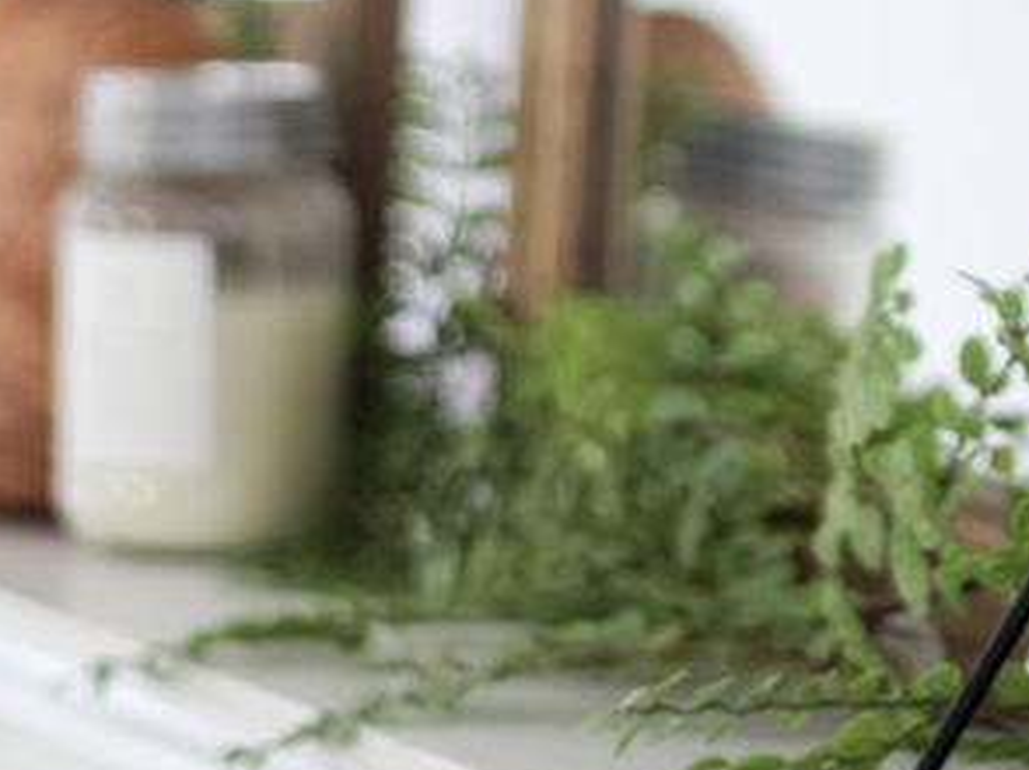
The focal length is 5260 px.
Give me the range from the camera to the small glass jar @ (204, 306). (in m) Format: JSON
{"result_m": 1.38}
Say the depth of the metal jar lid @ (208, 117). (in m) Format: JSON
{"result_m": 1.38}
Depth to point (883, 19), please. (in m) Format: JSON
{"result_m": 1.33}
